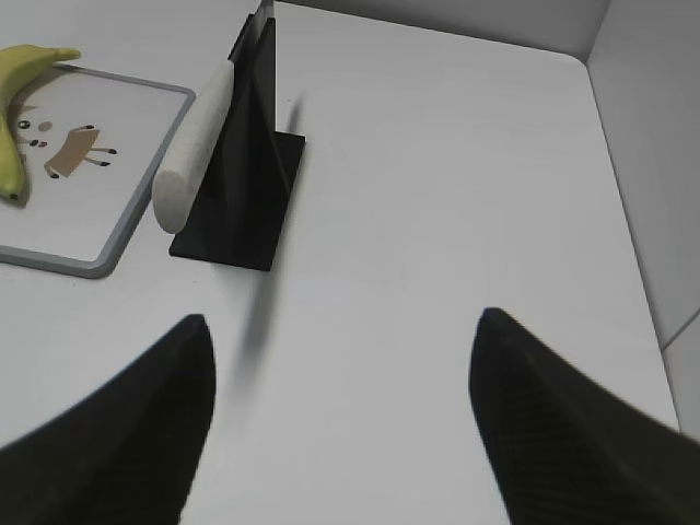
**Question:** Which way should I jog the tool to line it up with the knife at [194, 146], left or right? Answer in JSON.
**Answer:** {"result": "left"}

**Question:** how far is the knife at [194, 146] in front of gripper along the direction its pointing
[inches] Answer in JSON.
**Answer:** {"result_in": 7.0}

